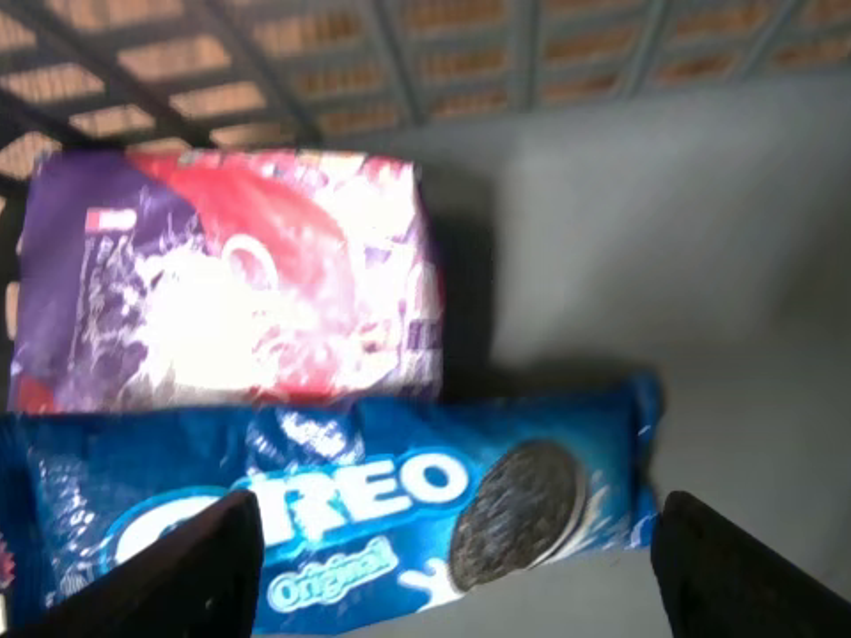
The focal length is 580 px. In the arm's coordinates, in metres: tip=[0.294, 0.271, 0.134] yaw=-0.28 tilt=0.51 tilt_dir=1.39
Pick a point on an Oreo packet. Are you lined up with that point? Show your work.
Oreo packet: pixel (424, 497)
Where the gripper would land: (462, 458)
Gap right in the image ≈ -0.010 m
Gap up in the image ≈ -0.010 m
Image right, in the arm's axes = (cos(yaw), sin(yaw)) = (cos(-0.28), sin(-0.28)) = (0.961, -0.276)
Image up, in the arm's axes = (-sin(yaw), cos(yaw)) = (0.276, 0.961)
Move = gap right · image right + gap up · image up = -0.010 · (0.961, -0.276) + (-0.010) · (0.276, 0.961) = (-0.012, -0.007) m
New position = tip + move = (0.294, 0.271) + (-0.012, -0.007) = (0.282, 0.264) m
Distance to move = √((-0.012)² + (-0.007)²) = 0.014 m
Lined up (within 0.02 m)? 0.014 < 0.02, so yes
